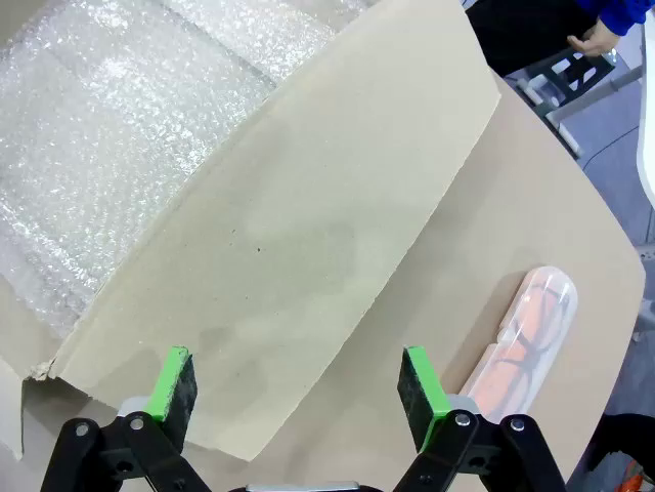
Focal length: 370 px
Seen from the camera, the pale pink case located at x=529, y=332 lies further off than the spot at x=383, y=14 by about 111 millimetres.
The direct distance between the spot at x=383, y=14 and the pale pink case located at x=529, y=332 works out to 273 millimetres.
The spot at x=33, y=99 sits 202 millimetres from the camera.
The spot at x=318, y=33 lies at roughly 258 millimetres from the camera.
